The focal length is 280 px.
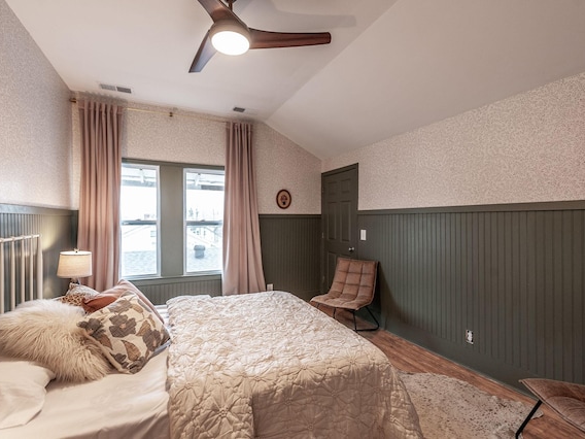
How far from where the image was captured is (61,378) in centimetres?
132

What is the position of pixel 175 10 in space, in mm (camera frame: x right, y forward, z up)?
(-824, 1962, 1465)

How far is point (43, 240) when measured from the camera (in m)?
2.37

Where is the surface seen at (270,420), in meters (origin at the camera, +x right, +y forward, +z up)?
(-0.11, 1.35, -0.96)

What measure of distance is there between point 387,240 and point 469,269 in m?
0.99

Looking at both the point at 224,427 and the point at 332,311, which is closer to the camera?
the point at 224,427

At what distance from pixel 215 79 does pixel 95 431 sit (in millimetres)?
2936

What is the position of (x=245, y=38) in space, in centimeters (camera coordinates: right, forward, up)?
(-28, 168, 108)

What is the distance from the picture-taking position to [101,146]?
3.26 meters

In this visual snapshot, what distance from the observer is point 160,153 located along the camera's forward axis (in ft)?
11.9

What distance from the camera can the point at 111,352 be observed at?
4.78 feet

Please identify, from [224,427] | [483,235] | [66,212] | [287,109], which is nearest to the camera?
[224,427]

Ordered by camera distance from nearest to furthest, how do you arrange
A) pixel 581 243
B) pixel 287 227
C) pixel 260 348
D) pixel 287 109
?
pixel 260 348 → pixel 581 243 → pixel 287 109 → pixel 287 227

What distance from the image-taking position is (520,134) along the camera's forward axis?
89.4 inches

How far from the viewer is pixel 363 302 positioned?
3.33m

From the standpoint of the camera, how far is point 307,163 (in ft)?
15.1

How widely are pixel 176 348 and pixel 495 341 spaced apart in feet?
8.27

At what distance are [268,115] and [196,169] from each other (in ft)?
4.13

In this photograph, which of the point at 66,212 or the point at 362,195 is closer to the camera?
the point at 66,212

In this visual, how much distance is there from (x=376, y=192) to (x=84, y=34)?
3284 millimetres

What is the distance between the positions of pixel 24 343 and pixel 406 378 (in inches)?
101

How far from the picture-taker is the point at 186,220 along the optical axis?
390cm

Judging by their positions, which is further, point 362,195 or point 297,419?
point 362,195
